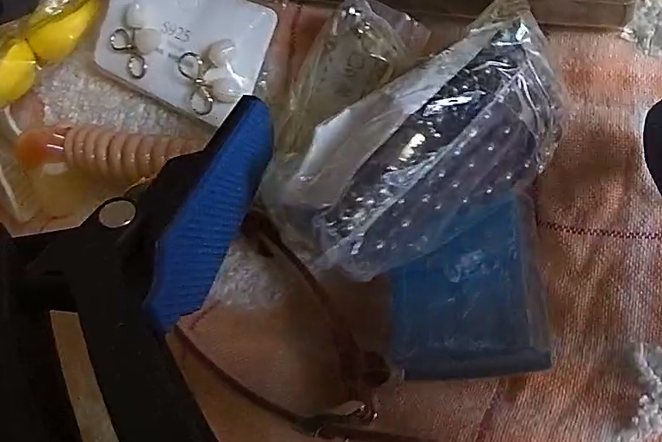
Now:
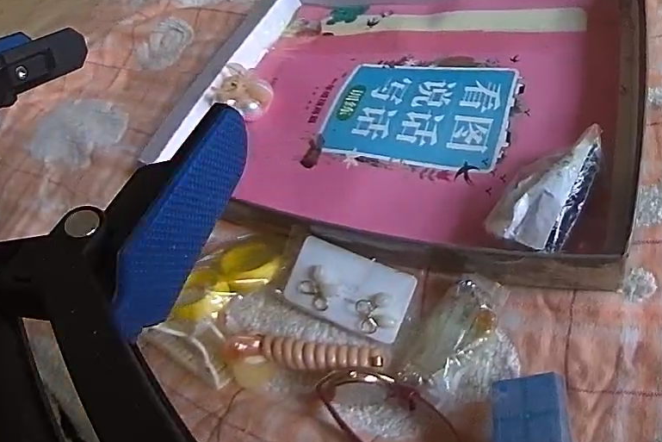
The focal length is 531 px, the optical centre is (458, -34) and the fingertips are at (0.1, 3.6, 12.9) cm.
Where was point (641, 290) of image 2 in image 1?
out of view
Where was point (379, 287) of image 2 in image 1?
[218, 31]
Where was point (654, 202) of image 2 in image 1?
out of view
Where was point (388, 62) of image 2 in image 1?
out of view
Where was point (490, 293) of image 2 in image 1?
[391, 31]
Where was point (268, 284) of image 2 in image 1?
[78, 44]
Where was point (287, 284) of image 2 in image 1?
[98, 40]
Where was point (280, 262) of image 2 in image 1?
[94, 7]
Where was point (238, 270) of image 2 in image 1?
[45, 25]
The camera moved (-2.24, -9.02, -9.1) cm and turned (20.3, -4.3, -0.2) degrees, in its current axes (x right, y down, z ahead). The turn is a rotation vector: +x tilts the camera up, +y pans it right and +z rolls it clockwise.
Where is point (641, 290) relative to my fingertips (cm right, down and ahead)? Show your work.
In image 1: out of view, so can't triangulate
Estimated depth ~ 20.5 cm
Right of the camera ~ 8.6 cm
Down from the camera ~ 15.3 cm
From the fingertips = (right, down, depth) - fingertips = (8.6, 15.3, 20.5) - (0.1, 3.6, 12.9) = (8.5, 11.7, 7.6) cm
Between the fingers? no
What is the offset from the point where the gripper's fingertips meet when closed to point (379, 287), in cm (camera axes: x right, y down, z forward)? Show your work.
In image 1: (218, 31)
Lens distortion: significant, but it mostly cancels in the depth
Corrected for the turn = (218, 31) rotated by (-20.3, 4.3, 0.2) degrees = (240, 233)
Disparity in x = 240 - 379 = -139 px
Pixels from centre = 240 - 458 = -218 px
Depth = (focal length * move right - pixels from centre * move ahead) / disparity = (531 * (-2.24) - (-218) * (-9.1)) / (-139) = (-1189.44 - 1983.8) / (-139) = -3173.24 / (-139) = 22.8 cm
Right of the camera ~ -4.0 cm
Down from the camera ~ 16.0 cm
From the fingertips = (right, down, depth) - fingertips = (-4.0, 16.0, 22.8) - (0.1, 3.6, 12.9) = (-4.1, 12.4, 9.9) cm
Between the fingers? no
